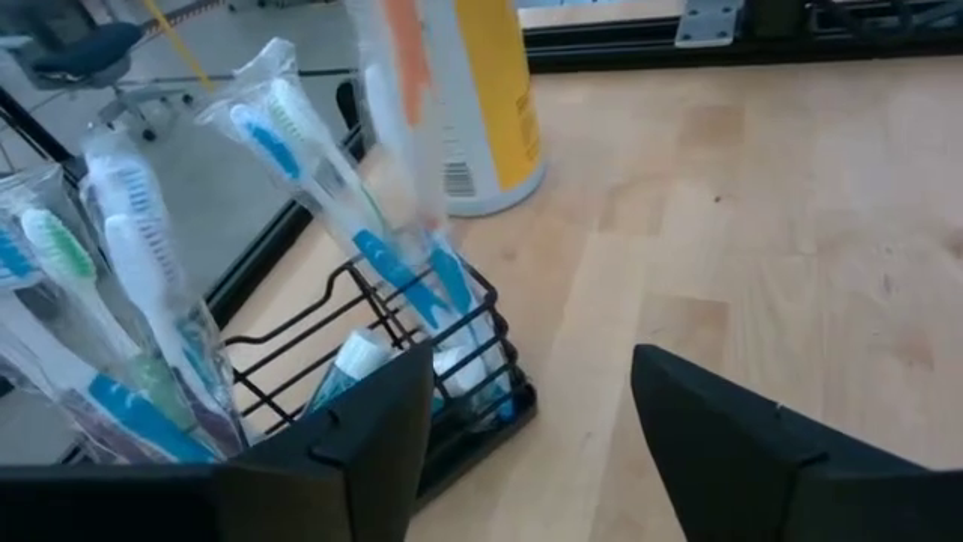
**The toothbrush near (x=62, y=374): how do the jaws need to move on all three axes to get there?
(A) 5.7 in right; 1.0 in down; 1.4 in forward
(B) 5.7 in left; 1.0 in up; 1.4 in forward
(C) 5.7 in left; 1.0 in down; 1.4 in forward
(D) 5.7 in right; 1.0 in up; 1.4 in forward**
C

